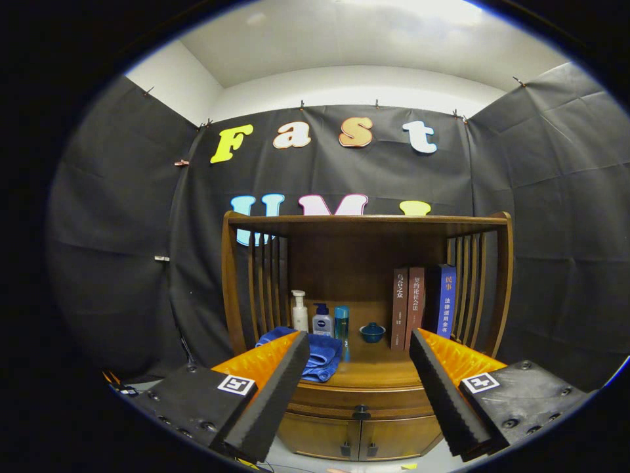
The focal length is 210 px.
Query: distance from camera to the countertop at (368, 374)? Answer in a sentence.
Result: The countertop at (368, 374) sits about 36.2 centimetres away.
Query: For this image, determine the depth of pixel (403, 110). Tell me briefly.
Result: 122.1 centimetres.
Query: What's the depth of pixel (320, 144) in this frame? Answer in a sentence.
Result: It's roughly 122.8 centimetres from the lens.
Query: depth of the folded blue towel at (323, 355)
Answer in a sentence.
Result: It's 38.5 centimetres away.
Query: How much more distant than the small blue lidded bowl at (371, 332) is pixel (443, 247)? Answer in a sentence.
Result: Pixel (443, 247) is 8.4 centimetres farther back.
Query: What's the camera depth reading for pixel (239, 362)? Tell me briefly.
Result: Looks like 9.1 centimetres.
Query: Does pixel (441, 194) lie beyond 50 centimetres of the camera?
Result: yes
